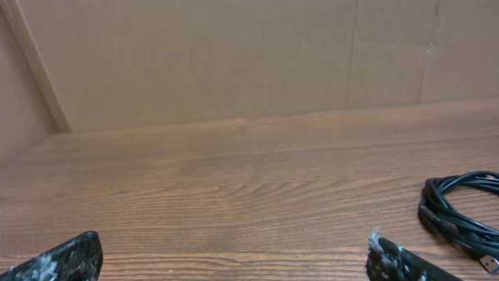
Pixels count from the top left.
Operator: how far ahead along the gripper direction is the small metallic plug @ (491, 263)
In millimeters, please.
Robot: 106 mm
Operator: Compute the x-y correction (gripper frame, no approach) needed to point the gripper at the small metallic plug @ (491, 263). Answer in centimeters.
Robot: right by 23.0 cm / down by 12.7 cm
